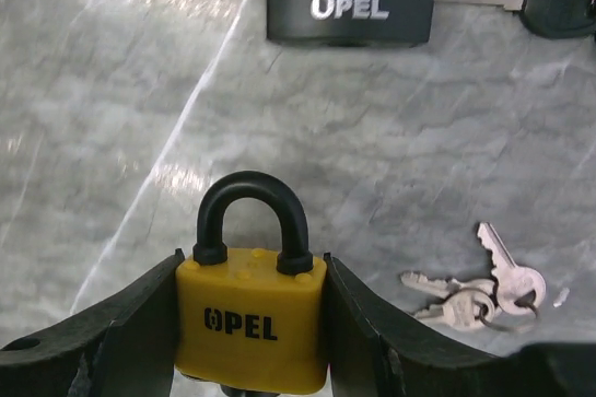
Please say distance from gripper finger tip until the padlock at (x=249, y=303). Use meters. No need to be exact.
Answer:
0.03 m
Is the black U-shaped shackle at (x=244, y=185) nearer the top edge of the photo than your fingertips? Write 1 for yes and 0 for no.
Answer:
1
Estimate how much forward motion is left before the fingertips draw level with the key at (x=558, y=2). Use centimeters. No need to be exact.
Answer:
5 cm
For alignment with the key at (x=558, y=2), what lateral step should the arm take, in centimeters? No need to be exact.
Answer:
Right: 9 cm
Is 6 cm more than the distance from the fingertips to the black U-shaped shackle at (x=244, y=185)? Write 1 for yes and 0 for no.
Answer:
1
